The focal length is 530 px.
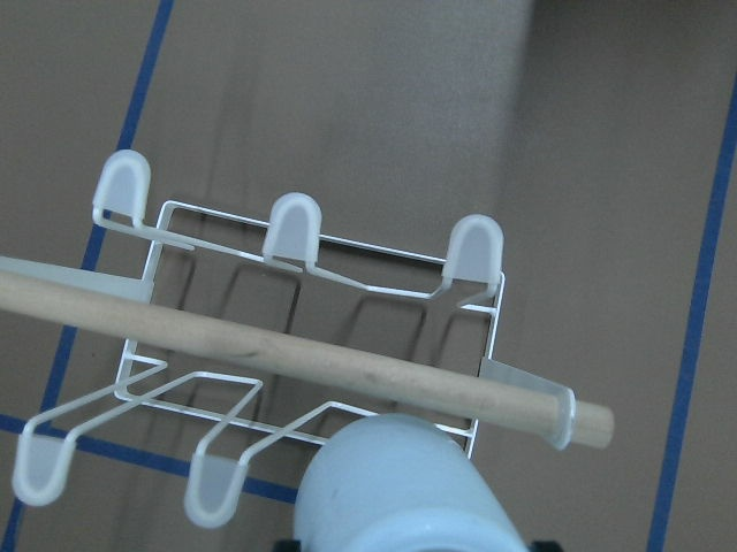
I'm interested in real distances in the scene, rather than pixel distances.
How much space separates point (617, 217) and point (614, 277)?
1.57 inches

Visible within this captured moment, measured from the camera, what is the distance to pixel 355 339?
348mm

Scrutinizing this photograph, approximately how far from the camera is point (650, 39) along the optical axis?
0.363 meters

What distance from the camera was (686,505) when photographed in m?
0.331

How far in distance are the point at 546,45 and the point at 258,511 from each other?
0.365 metres

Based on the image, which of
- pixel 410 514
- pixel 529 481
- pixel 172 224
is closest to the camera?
pixel 410 514

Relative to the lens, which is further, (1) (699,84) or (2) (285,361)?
(1) (699,84)

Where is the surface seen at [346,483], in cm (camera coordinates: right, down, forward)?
(-0.6, 5.7, 14.4)

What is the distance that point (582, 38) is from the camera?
1.197 ft

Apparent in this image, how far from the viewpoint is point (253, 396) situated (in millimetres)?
347

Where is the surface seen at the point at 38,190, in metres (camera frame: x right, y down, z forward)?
(-0.229, -0.058, 0.367)

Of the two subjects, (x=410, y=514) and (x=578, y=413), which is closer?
(x=410, y=514)

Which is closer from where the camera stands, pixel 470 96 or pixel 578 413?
pixel 578 413

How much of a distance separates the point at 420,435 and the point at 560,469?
21.0 centimetres

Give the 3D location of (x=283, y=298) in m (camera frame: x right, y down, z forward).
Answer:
(-0.057, 0.016, 0.352)

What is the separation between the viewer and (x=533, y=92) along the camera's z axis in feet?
1.188

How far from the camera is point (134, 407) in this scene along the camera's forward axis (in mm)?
349

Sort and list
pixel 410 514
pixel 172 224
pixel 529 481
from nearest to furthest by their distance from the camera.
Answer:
1. pixel 410 514
2. pixel 529 481
3. pixel 172 224

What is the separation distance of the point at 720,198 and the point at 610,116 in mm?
89

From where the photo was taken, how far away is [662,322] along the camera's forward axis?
34.3 cm

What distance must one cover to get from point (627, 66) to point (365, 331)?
253 mm

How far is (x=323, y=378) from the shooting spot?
0.177m

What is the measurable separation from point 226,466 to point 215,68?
284mm
